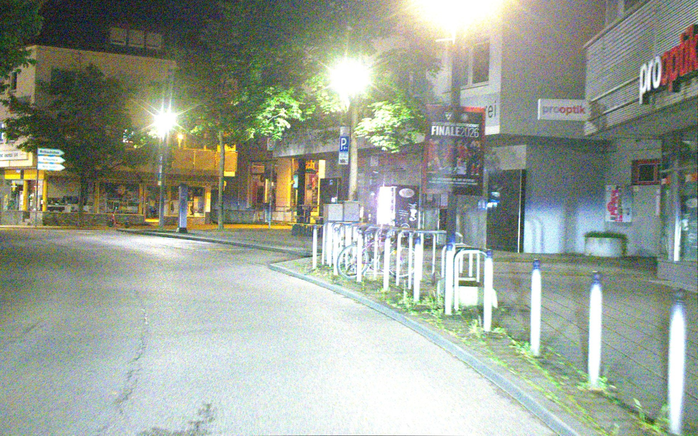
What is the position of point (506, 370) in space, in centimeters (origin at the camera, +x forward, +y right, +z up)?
(1093, 141, -137)

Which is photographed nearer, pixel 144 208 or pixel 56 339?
pixel 56 339

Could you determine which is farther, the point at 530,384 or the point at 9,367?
the point at 9,367

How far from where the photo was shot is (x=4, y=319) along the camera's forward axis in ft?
51.3

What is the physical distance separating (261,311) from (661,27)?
26.9 ft

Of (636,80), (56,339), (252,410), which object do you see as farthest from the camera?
(636,80)

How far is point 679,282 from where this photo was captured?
963 inches

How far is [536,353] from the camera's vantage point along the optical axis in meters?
11.6

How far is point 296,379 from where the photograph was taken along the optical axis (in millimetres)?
10901

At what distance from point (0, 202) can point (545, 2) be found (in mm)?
46990

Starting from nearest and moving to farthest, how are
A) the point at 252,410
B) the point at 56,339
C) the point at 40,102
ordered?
the point at 252,410 → the point at 56,339 → the point at 40,102

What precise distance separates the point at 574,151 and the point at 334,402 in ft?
85.8

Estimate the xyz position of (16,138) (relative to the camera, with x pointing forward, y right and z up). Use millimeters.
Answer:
(70297, -18614, 4229)

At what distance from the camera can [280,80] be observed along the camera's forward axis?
36.5 meters

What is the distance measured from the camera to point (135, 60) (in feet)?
229

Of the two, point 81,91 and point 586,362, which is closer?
point 586,362

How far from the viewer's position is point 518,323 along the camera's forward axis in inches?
587

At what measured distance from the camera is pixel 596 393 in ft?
31.2

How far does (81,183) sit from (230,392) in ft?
199

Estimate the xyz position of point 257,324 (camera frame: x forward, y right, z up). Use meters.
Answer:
(15.66, -1.13, -1.38)

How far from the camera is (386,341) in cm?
1391

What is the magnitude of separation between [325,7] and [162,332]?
68.9 feet

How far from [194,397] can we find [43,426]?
5.30ft
